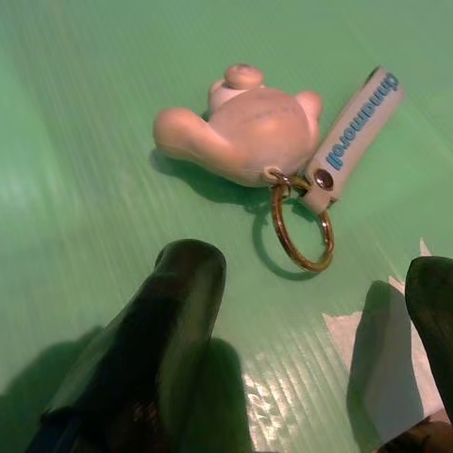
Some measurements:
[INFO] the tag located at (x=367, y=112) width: 0.014 meters
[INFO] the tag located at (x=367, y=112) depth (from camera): 0.143 meters
